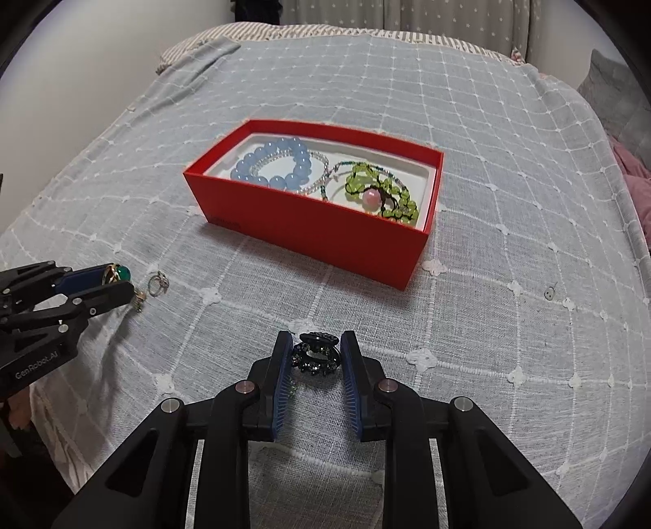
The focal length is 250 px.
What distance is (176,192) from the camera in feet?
0.786

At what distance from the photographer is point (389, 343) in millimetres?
141

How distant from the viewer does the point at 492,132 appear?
318mm

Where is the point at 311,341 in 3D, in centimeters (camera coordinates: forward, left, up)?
(12.3, 0.4, -3.2)

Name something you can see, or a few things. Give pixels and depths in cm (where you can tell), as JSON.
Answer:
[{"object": "blue bead bracelet", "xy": [271, 167]}, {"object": "black beaded ornament", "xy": [315, 355], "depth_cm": 12.4}, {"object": "red box", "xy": [317, 222], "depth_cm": 14.5}, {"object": "green bead bracelet", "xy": [383, 193]}]

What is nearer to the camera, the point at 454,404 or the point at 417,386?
the point at 454,404

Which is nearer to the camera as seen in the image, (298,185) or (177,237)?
(298,185)

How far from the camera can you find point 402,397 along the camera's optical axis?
0.237 feet

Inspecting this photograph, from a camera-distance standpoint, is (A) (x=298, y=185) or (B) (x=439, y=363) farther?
(A) (x=298, y=185)

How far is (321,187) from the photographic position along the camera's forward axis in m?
0.167

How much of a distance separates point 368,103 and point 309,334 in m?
0.413

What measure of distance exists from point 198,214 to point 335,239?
0.146 meters

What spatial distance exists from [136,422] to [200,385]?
2.39 inches

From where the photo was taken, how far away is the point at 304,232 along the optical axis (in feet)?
0.524

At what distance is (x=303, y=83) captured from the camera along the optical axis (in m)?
0.443

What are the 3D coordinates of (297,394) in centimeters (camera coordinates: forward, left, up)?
(12.9, 1.2, -6.6)

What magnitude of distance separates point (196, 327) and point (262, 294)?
52 millimetres

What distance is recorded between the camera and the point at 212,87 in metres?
0.539
